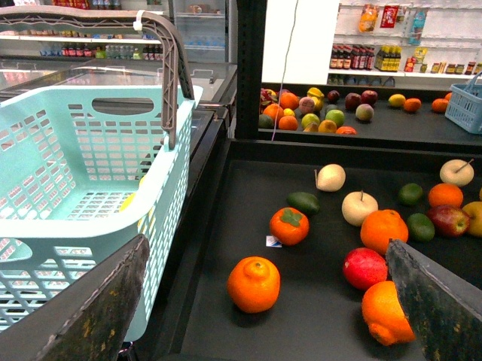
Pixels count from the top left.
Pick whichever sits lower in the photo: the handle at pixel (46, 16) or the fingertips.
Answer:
In the photo, the fingertips appear lower than the handle at pixel (46, 16).
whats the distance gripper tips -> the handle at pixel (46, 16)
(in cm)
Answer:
32.7cm, roughly.
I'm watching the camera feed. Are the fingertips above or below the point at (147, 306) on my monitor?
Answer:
The fingertips appear above the point at (147, 306) in the photo.
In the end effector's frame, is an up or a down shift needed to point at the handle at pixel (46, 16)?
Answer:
Shift up.
